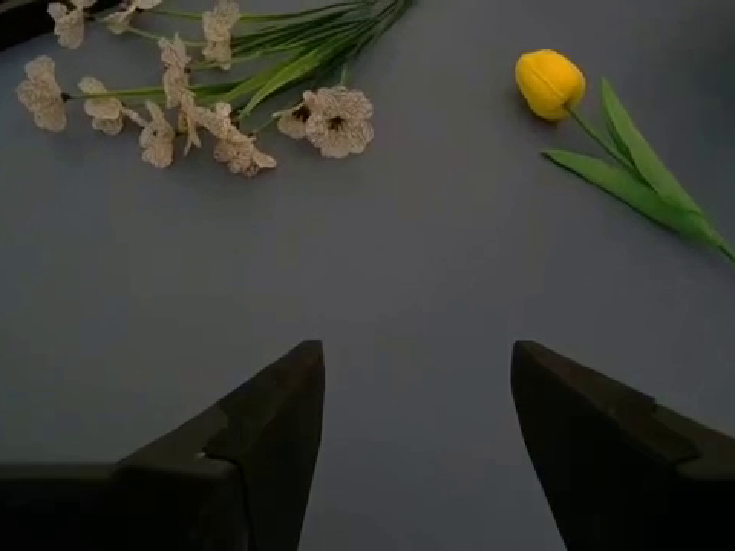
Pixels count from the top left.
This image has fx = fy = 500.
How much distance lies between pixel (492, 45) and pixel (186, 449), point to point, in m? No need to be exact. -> 0.37 m.
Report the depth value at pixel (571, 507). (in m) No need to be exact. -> 0.08 m.
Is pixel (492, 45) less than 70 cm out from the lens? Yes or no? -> Yes.
